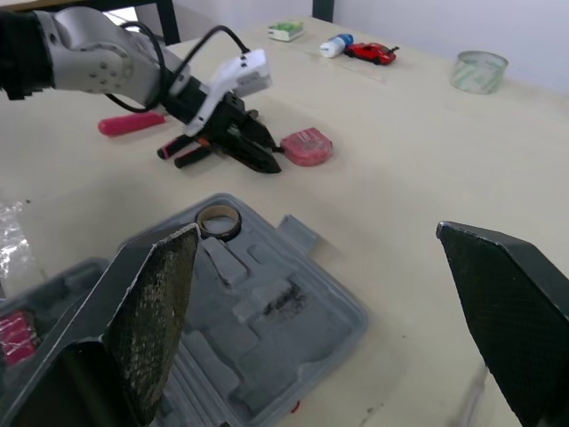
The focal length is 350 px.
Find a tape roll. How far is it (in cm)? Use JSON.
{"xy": [216, 211], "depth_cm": 34.4}
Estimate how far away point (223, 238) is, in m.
0.322
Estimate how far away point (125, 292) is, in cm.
6.0
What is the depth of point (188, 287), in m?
0.093
